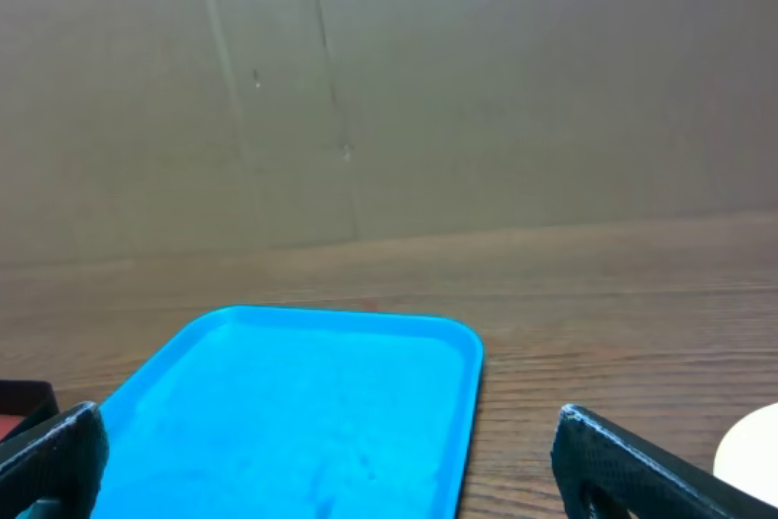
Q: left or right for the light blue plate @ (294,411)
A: Should be left.
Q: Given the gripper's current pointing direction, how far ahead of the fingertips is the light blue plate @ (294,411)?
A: It's 21.1 cm.
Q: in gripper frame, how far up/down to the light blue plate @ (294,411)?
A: It's 19.0 cm down in the gripper's frame.
